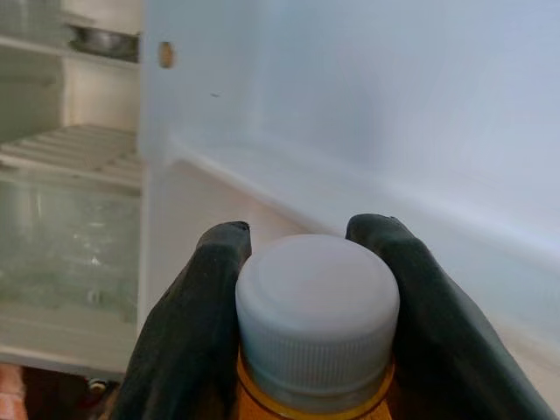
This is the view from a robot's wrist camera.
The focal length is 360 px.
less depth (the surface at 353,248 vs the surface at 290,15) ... the surface at 353,248
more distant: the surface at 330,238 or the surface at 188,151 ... the surface at 188,151
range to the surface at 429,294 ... 0.061 metres
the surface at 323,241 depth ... 0.074 metres
